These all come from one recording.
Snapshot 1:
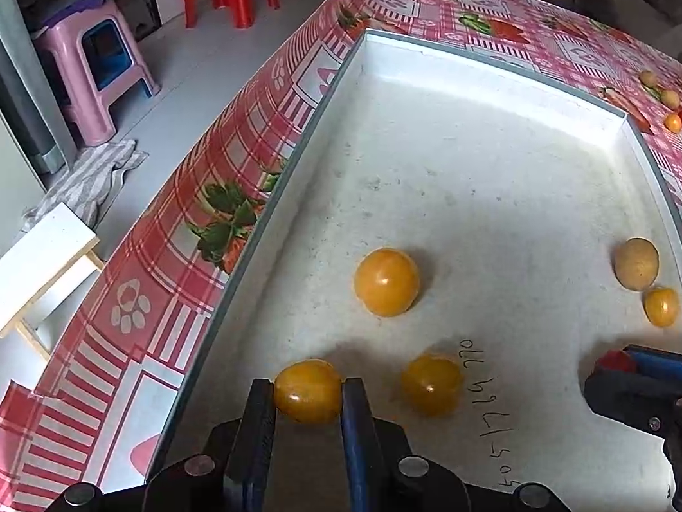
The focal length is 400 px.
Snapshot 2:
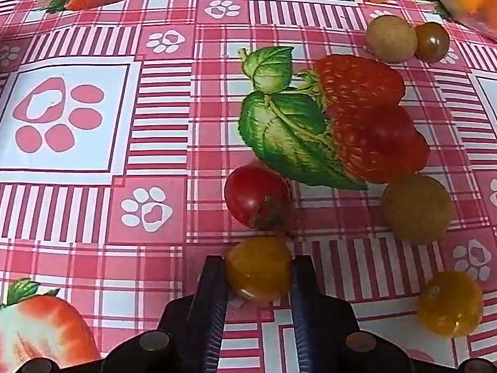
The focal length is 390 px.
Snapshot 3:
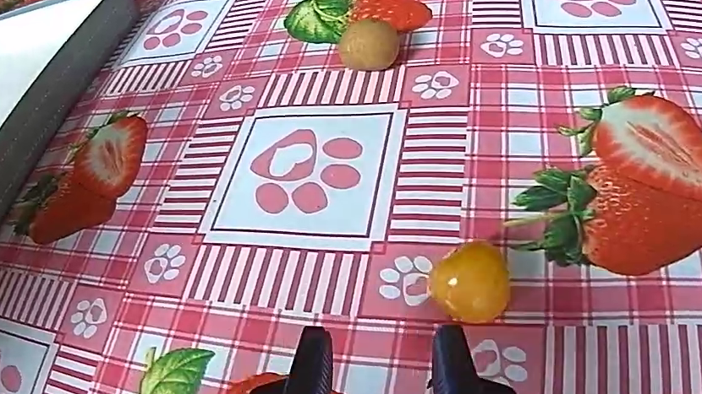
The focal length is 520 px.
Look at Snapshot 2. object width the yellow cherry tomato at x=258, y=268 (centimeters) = 1.9
